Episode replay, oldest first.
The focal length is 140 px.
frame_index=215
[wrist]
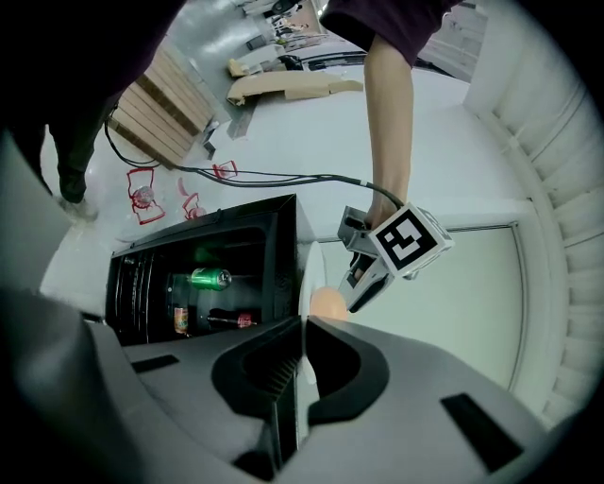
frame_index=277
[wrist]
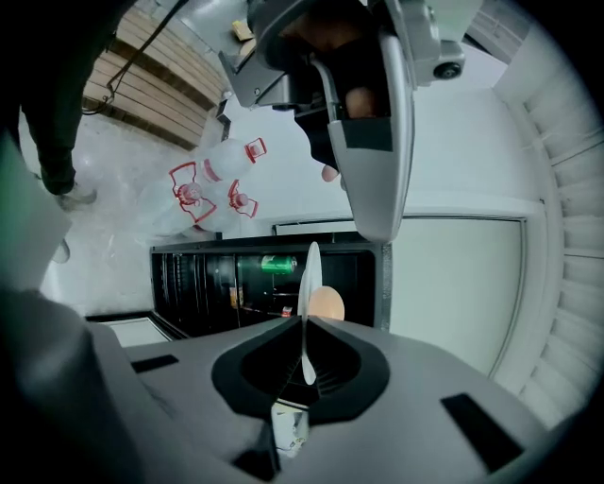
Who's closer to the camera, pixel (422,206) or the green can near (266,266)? green can near (266,266)
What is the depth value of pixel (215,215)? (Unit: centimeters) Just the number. 61.8
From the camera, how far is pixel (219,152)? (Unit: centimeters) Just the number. 68.9
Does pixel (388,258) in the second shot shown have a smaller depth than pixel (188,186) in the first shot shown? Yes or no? yes
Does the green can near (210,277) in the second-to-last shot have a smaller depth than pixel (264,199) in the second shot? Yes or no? yes
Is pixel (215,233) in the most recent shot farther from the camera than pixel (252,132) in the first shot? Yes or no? no
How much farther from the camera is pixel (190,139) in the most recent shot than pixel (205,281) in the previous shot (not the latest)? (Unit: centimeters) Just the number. 36.8
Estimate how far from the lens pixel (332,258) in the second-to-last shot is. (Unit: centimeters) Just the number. 77.5
